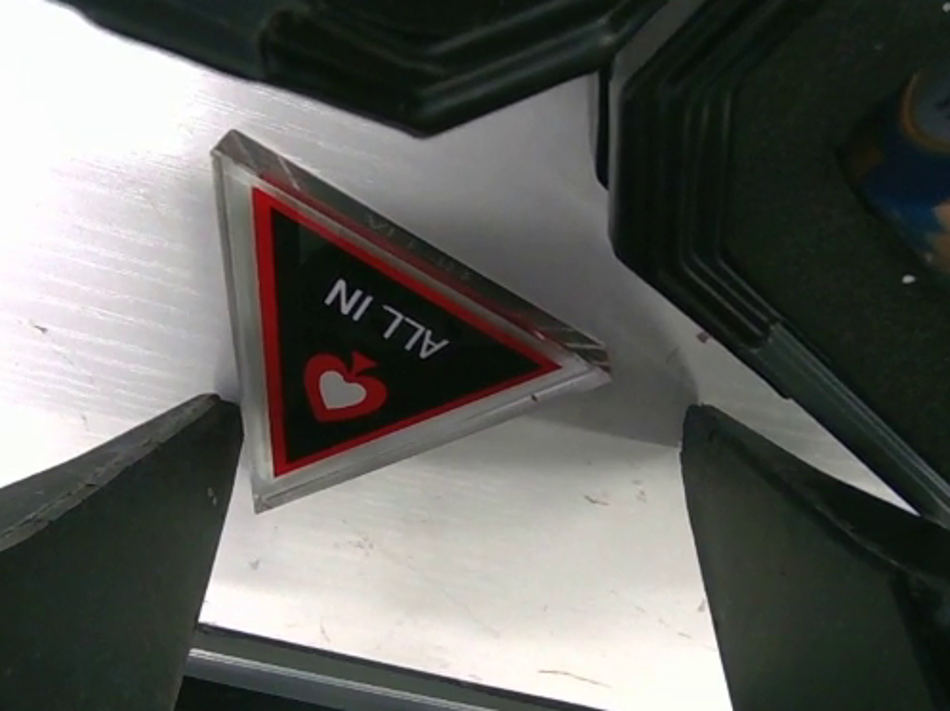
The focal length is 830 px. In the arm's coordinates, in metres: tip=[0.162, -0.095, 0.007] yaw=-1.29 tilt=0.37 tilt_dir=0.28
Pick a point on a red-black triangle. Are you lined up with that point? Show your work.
Red-black triangle: at (384, 353)
Going straight down, the gripper lands at: (455, 418)
Gap right in the image ~ -0.011 m
Gap up in the image ~ 0.017 m
Image right, in the arm's axes = (cos(yaw), sin(yaw)) = (cos(-1.29), sin(-1.29)) = (0.277, -0.961)
Image up, in the arm's axes = (-sin(yaw), cos(yaw)) = (0.961, 0.277)
Move = gap right * image right + gap up * image up = -0.011 * (0.277, -0.961) + 0.017 * (0.961, 0.277) = (0.013, 0.015) m
Target = tip + move = (0.162, -0.095) + (0.013, 0.015) = (0.175, -0.080) m
Distance to move = sqrt(0.013**2 + 0.015**2) = 0.01985 m
Lined up (within 0.02 m)? 0.01985 < 0.02, so yes
